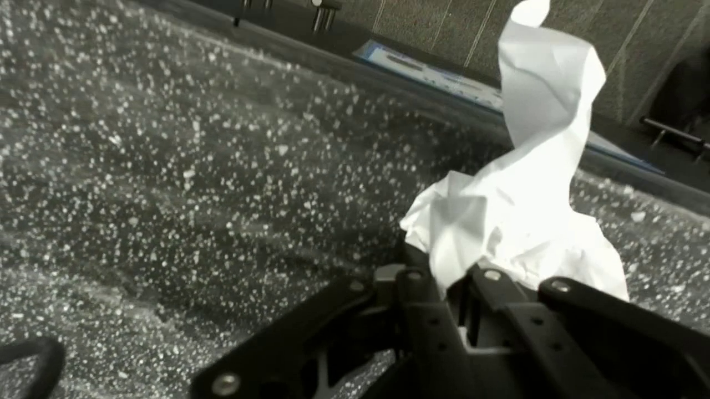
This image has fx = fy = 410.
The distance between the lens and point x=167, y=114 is 6.6 inches.
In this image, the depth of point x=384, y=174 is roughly 6.7 inches.
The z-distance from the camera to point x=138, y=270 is 7.9 inches.
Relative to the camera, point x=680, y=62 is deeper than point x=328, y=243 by 28.1 inches.
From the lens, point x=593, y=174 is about 6.3 inches away.
